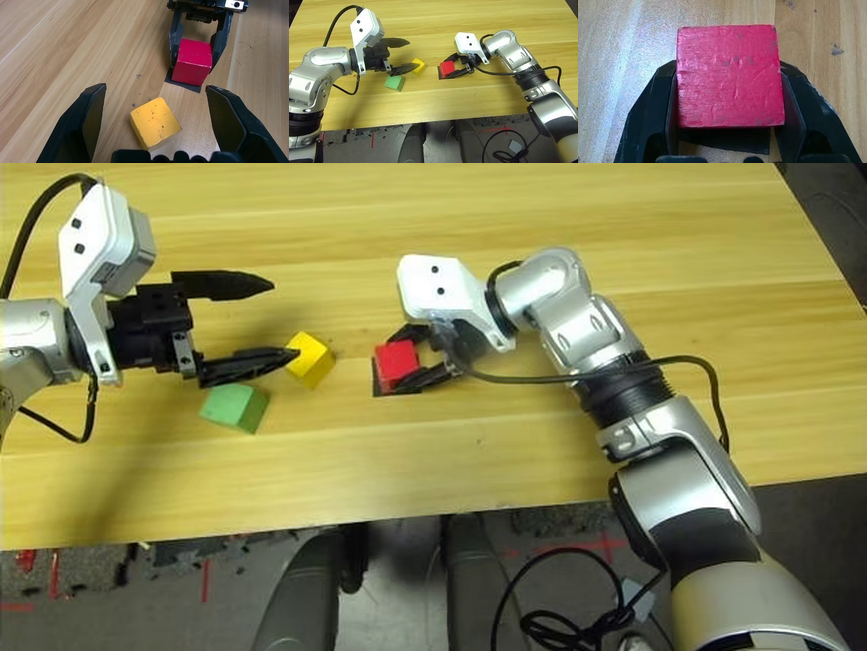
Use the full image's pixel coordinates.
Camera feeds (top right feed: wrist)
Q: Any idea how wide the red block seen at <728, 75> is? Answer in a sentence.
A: In reality, the red block seen at <728, 75> is 4.3 centimeters wide.
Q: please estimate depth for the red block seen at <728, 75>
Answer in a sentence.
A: From the lens, the red block seen at <728, 75> is about 10.7 centimeters away.
